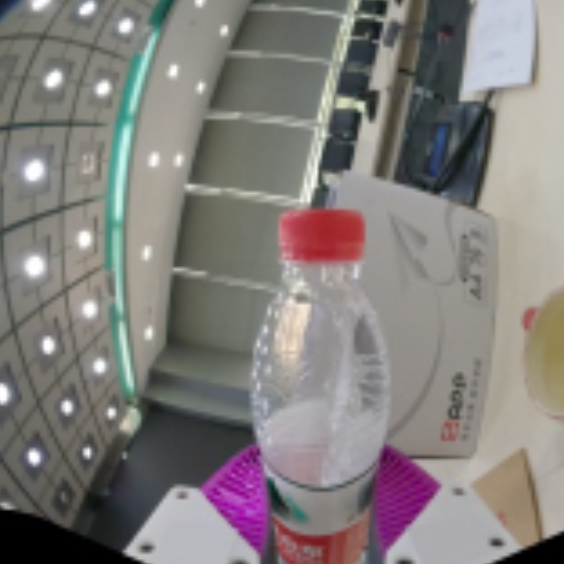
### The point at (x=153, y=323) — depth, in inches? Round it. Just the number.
183

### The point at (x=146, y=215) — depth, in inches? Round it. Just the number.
149

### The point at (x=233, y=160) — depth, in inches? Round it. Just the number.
193

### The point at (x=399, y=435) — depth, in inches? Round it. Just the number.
11

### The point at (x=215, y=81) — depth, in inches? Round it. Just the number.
180

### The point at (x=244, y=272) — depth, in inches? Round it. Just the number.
204

